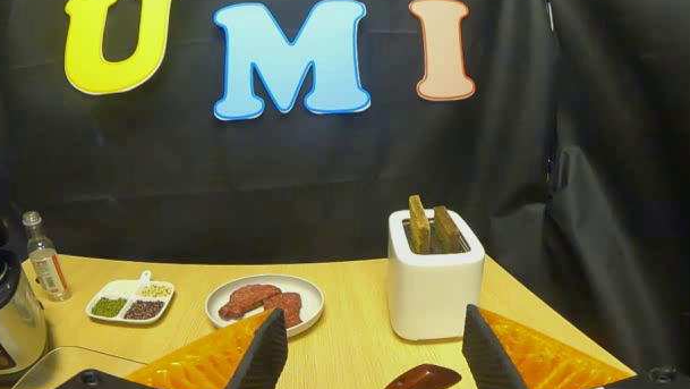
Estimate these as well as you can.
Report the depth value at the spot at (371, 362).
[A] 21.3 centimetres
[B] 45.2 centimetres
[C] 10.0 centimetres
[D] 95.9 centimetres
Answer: [B]
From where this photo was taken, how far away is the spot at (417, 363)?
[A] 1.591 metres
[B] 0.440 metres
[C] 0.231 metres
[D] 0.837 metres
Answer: [B]
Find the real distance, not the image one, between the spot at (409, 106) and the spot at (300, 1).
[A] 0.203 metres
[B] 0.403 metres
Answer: [B]
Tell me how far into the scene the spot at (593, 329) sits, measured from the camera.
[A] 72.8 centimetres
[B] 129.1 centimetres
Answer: [A]
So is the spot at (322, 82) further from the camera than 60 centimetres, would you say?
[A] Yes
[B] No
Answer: [A]
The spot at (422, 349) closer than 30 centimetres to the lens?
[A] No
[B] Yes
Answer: [A]
